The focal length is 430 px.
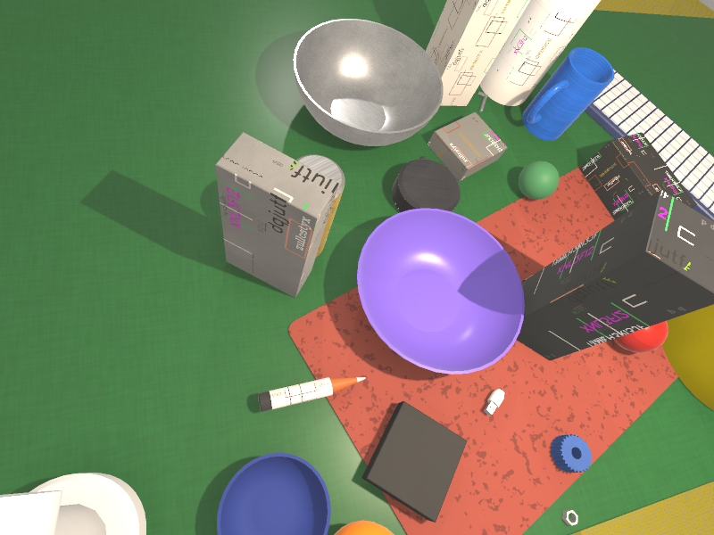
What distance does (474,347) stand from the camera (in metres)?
0.48

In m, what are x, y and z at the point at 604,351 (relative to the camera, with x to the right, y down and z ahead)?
(0.312, 0.106, 0.541)

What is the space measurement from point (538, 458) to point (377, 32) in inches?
22.70

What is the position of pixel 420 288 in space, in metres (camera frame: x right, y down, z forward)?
(0.076, 0.025, 0.515)

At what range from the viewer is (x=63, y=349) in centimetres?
40.9

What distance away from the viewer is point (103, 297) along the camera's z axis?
1.431 feet

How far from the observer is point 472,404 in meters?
0.47

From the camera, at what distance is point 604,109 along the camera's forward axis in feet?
2.36

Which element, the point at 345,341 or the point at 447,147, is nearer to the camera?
the point at 345,341

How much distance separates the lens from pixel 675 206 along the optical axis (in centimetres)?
35.7

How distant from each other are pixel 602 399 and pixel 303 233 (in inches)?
16.43

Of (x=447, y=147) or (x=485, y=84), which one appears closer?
(x=447, y=147)

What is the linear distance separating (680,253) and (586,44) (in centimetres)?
66.3

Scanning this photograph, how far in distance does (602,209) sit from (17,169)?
759 mm

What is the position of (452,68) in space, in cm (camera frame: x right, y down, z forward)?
(13.1, -27.6, 59.4)

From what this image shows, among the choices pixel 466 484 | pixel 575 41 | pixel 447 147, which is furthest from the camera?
pixel 575 41

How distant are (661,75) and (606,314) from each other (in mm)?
694

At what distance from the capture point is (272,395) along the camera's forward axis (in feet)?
1.36

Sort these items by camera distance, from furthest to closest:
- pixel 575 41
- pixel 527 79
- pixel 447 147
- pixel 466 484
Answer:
pixel 575 41, pixel 527 79, pixel 447 147, pixel 466 484

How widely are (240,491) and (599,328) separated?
1.226 feet

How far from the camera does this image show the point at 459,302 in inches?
20.42

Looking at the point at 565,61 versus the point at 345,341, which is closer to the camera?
the point at 345,341

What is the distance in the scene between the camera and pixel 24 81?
1.697 ft
